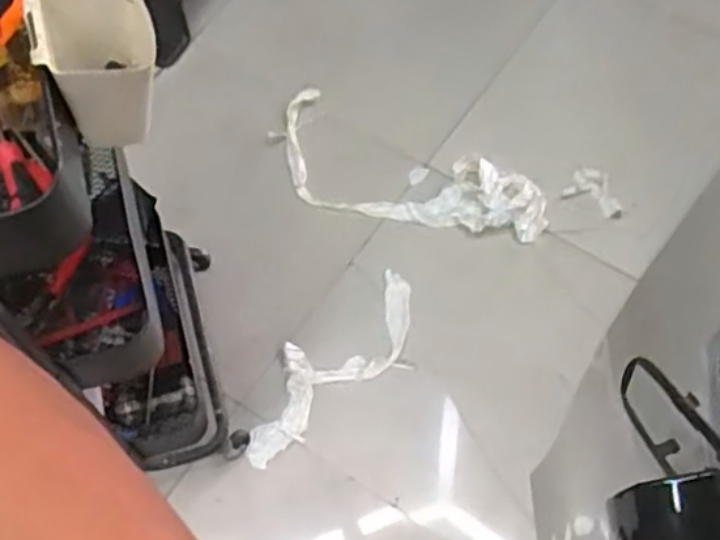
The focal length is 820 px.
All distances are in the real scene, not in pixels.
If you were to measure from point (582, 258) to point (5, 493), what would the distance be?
4.663 feet

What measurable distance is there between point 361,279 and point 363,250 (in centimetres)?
6.1

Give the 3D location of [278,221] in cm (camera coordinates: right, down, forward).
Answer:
(-16.3, -9.4, 167.2)

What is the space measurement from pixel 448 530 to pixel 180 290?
0.628 metres

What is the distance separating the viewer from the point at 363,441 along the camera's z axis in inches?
56.06

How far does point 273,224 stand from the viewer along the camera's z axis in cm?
167.2

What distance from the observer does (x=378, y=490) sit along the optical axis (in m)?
1.400

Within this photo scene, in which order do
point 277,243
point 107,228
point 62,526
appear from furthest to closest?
point 277,243 > point 107,228 > point 62,526

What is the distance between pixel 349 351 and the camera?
1.496 m

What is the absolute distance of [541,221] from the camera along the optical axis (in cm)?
158.2

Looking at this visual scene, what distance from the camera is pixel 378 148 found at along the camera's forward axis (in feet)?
5.757

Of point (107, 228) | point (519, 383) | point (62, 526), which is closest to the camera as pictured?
point (62, 526)

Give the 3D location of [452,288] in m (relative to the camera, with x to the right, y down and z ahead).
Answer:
(0.174, 0.037, 1.565)

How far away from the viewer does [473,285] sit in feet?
5.122

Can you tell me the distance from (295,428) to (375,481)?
0.168m

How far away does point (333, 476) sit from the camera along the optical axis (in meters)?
1.417

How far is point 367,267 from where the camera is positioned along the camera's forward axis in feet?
5.245

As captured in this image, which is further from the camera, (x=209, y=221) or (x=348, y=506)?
(x=209, y=221)

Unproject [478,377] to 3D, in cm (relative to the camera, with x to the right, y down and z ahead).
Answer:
(21.4, 19.4, 147.8)

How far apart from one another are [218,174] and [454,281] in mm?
543

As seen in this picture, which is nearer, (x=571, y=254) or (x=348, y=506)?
(x=348, y=506)

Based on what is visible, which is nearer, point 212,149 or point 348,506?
point 348,506

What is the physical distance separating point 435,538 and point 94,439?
1.188 meters
